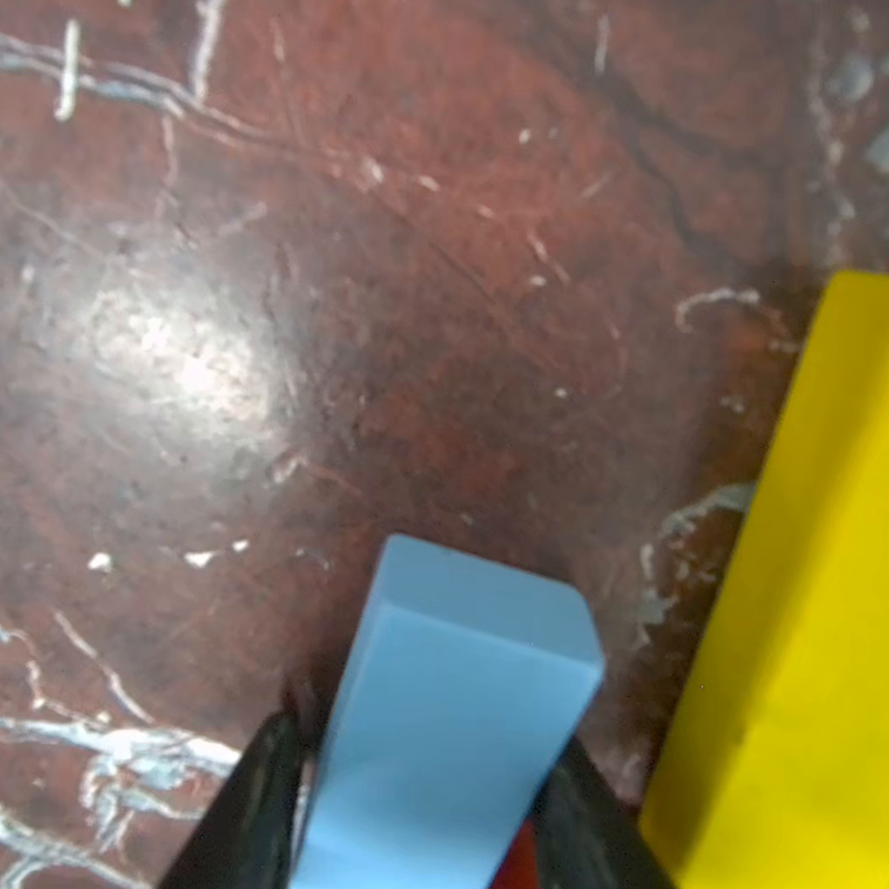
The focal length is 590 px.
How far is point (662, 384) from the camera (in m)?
0.07
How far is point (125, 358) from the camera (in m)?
0.08
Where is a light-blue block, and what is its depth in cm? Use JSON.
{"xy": [470, 679], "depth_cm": 7.6}
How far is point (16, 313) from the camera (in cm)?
7.4
